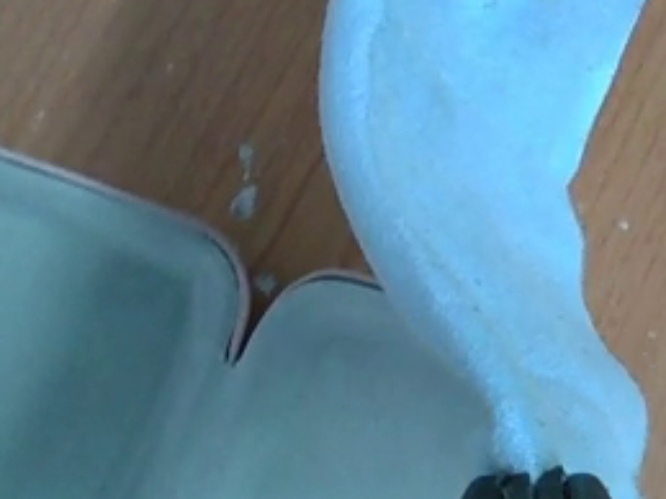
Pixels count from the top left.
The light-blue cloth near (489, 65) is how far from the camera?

147 millimetres.

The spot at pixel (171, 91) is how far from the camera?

211 millimetres.

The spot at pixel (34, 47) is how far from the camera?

215 millimetres.

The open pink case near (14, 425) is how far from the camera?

188 millimetres.

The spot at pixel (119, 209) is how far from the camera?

185 millimetres.

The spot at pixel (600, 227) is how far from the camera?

198 millimetres.

